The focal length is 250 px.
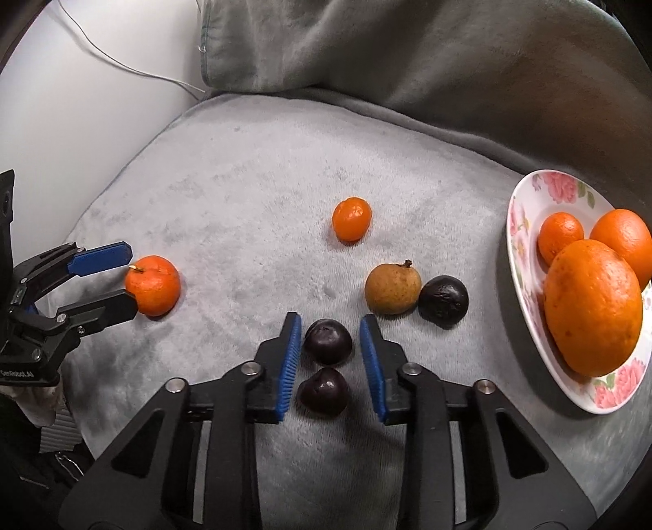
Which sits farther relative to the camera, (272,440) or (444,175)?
(444,175)

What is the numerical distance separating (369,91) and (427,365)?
0.26 m

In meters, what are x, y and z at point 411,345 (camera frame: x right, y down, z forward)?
(0.043, 0.045, 0.118)

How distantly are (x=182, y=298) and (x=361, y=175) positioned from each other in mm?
157

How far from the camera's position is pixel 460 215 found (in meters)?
0.15

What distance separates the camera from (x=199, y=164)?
0.23 meters

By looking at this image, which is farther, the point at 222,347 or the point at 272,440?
the point at 222,347

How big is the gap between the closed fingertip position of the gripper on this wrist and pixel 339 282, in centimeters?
2.6

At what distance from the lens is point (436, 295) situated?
4.48 inches

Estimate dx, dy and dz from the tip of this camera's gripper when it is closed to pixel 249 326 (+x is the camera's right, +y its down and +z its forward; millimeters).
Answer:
(-46, 3, 6)

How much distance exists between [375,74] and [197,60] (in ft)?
1.03

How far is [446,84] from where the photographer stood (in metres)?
0.16

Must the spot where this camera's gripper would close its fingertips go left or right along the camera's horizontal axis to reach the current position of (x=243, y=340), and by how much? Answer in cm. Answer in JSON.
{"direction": "left", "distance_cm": 4.9}

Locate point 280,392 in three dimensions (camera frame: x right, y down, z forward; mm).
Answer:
(-15, 43, 70)

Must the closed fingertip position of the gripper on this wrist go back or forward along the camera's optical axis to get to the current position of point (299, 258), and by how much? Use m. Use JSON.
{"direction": "forward", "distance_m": 0.024}

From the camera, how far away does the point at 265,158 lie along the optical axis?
0.21 metres

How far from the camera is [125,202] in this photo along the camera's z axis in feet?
0.73

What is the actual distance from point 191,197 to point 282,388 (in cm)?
19.6

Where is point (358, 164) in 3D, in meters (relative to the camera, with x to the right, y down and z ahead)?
(0.025, -0.073, 0.189)

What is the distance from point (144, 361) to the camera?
0.12 m

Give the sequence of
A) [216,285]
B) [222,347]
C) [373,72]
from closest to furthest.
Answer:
[222,347] → [216,285] → [373,72]

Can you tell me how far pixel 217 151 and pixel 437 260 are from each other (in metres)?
0.24

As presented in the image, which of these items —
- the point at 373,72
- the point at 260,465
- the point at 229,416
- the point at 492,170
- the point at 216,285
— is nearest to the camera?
the point at 229,416

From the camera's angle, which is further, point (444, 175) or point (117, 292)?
point (444, 175)

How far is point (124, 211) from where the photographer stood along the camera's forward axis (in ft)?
0.70

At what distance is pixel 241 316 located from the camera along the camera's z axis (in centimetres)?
13.8

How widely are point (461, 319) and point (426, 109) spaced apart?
7.80 inches
